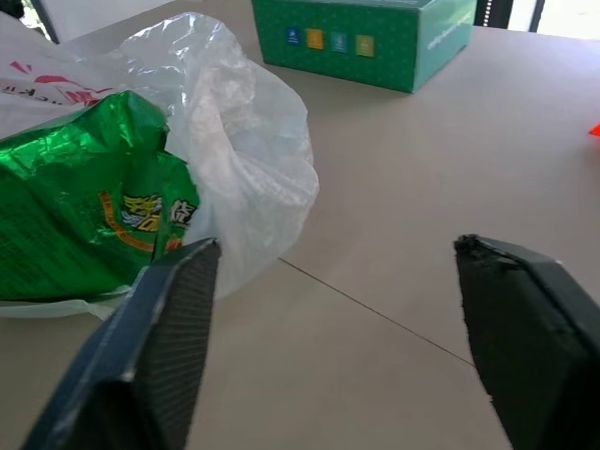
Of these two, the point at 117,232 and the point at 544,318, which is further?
the point at 117,232

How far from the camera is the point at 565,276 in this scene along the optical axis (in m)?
0.070

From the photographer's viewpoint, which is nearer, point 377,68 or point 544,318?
point 544,318

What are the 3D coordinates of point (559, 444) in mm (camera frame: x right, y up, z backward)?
(42, -36, -64)

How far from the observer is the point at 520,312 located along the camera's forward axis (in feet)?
0.228

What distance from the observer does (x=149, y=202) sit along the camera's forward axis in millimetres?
161

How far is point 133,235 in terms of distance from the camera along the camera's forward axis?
0.547ft

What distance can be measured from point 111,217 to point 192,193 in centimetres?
3.6

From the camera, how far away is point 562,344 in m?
0.060

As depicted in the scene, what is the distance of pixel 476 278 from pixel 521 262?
0.015 metres

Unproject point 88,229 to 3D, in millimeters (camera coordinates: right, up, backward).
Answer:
(-86, -2, -159)

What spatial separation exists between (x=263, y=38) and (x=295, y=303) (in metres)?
0.345

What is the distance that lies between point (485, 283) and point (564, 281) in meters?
0.016

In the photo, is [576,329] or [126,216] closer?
[576,329]

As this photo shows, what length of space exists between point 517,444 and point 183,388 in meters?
0.061

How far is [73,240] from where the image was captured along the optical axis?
0.530ft

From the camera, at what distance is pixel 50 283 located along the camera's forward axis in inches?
6.69

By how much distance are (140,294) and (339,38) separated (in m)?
0.357

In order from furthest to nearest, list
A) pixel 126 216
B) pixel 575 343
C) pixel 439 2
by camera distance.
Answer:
1. pixel 439 2
2. pixel 126 216
3. pixel 575 343

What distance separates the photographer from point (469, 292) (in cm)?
9.2

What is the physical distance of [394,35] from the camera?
328mm

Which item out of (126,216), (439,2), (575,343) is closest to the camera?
(575,343)

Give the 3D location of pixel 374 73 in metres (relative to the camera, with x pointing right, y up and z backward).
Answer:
(0.069, 0.140, -0.361)
